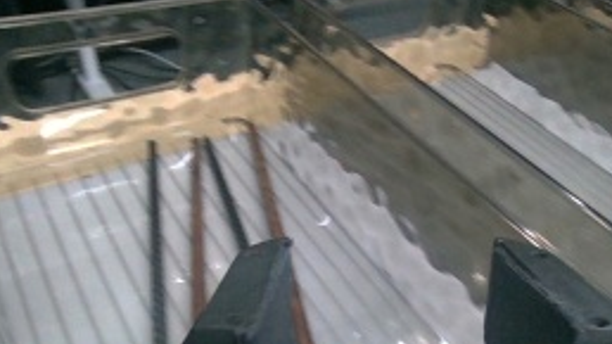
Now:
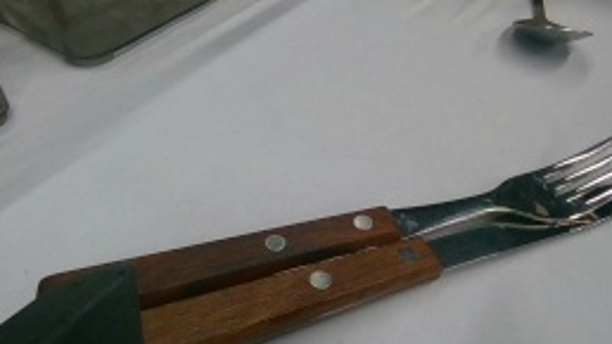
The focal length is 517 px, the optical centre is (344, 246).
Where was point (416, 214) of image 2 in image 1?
out of view
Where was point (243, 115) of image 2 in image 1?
out of view
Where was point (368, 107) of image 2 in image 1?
out of view
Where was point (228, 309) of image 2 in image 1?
out of view
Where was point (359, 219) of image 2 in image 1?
out of view
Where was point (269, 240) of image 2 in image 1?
out of view
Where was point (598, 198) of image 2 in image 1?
out of view
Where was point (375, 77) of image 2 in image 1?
out of view
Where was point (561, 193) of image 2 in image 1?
out of view
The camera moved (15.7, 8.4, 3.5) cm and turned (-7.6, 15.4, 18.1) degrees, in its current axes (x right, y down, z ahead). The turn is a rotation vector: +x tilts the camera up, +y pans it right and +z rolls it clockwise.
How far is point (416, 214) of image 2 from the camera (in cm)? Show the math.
In image 1: out of view, so can't triangulate
Depth by eye: about 16.3 cm
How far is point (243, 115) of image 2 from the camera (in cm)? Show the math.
In image 1: out of view, so can't triangulate
Depth by eye: about 19.3 cm
